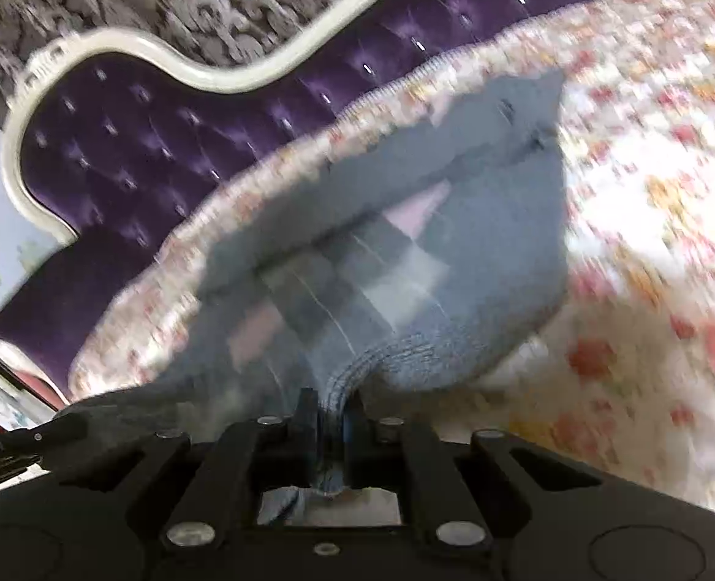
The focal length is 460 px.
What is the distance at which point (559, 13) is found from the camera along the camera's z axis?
50.2cm

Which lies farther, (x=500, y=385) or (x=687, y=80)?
(x=687, y=80)

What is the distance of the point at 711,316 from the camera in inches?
6.20

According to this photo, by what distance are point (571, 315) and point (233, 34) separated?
76.7cm

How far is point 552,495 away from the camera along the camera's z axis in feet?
0.20

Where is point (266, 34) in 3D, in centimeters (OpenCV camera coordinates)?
(-15.8, -46.4, 72.0)

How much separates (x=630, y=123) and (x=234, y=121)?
0.70 meters

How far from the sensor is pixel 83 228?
81.4 centimetres

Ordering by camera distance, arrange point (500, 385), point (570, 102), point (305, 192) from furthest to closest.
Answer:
1. point (305, 192)
2. point (570, 102)
3. point (500, 385)

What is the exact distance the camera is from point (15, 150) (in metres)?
0.73

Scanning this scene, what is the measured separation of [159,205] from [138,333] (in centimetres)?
38.1

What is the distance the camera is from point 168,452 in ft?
0.25

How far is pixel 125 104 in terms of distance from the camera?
2.522 ft

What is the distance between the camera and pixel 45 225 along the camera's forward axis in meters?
0.79

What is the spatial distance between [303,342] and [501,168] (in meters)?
0.19

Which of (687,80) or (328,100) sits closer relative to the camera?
(687,80)

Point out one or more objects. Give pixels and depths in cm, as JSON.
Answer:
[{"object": "bedspread", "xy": [690, 198], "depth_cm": 22.0}]

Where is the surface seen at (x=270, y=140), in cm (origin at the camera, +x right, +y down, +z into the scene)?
(-15.7, -27.6, 79.5)
